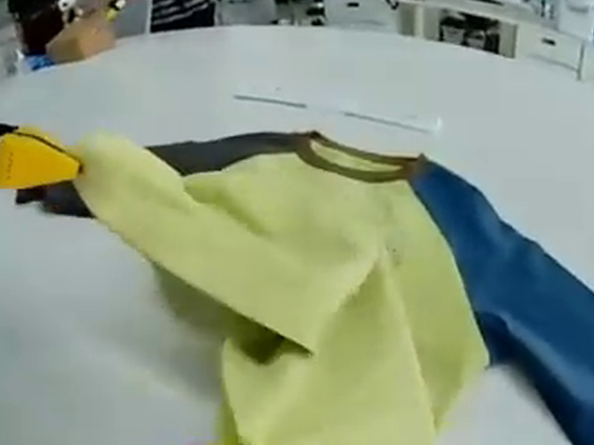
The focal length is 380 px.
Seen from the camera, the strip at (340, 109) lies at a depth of 48.8 centimeters.
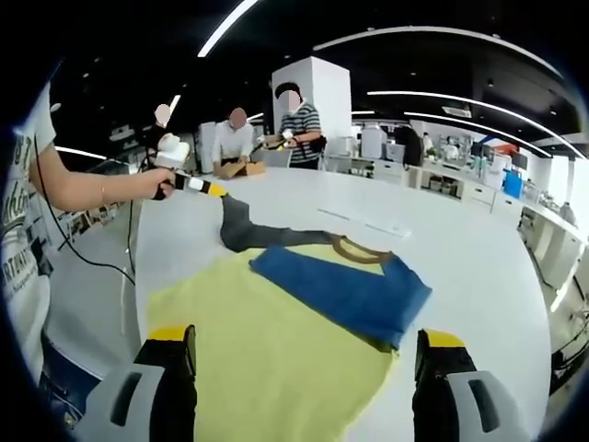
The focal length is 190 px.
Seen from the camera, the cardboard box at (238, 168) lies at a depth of 133.2 centimeters.
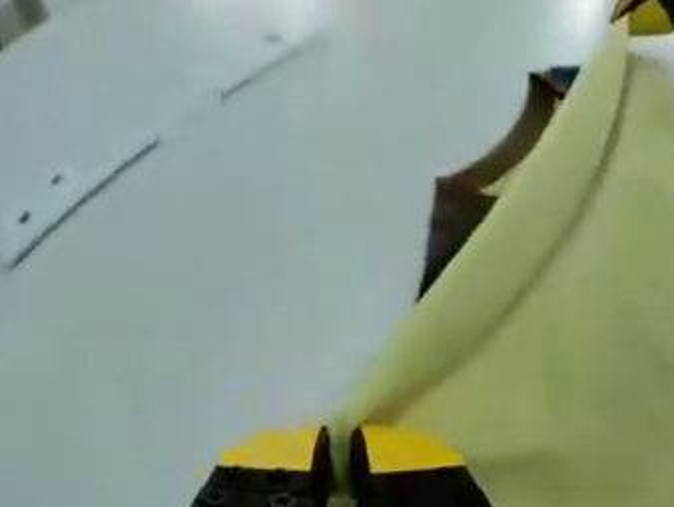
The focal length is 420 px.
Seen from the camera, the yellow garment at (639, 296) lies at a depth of 14.6 centimeters.
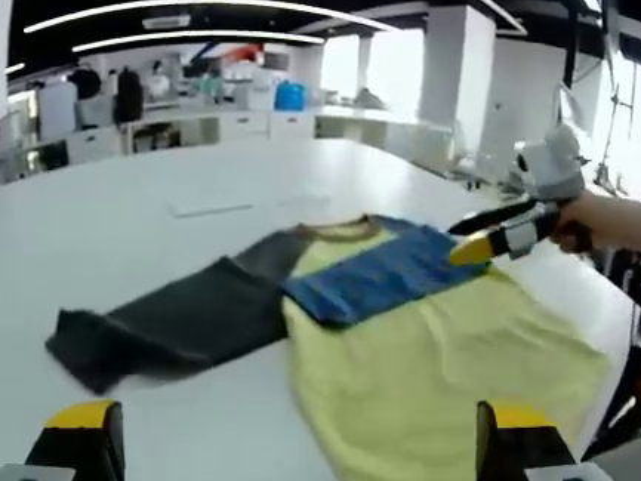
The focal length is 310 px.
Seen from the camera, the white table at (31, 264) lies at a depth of 32.3 centimeters.
